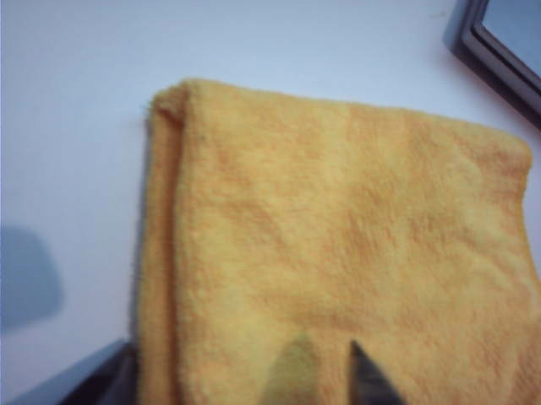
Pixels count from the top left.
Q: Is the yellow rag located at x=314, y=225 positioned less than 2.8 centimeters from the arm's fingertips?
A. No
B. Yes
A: A
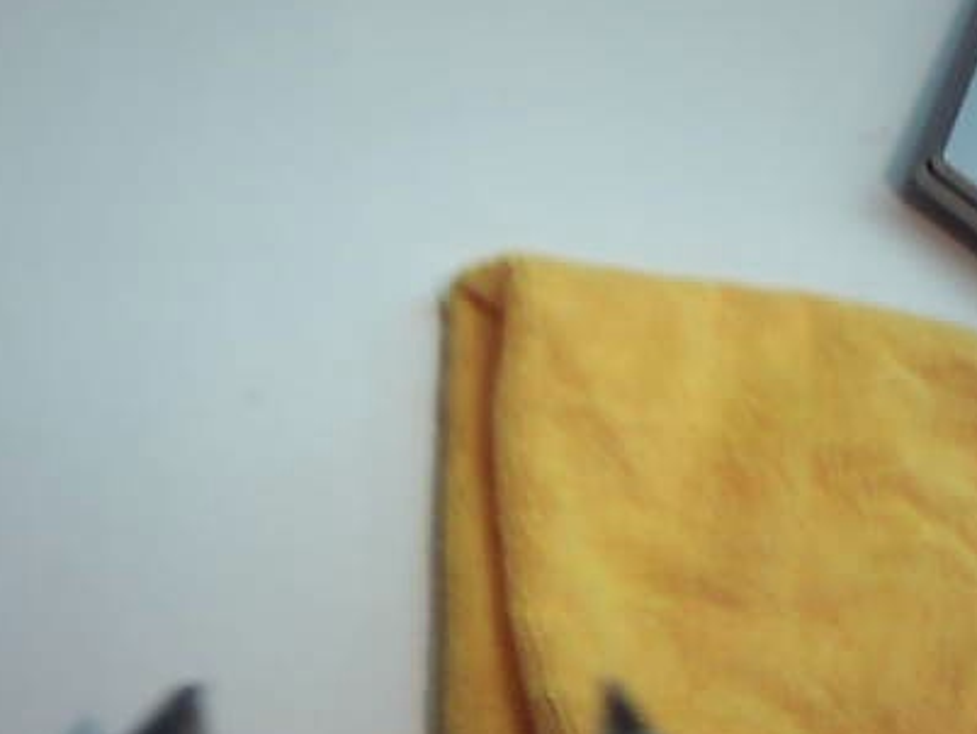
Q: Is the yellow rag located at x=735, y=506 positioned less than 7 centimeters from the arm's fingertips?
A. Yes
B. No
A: B
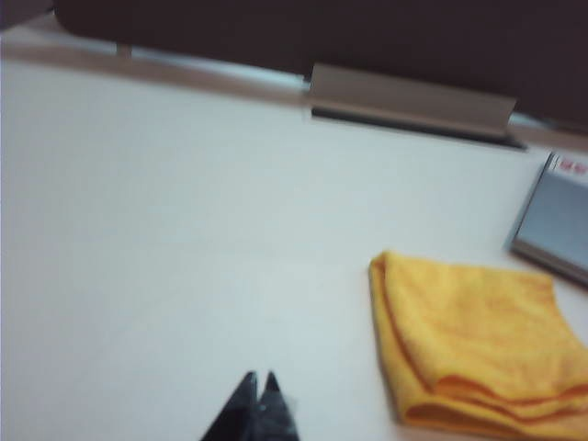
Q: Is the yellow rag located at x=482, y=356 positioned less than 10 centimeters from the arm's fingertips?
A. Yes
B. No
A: B
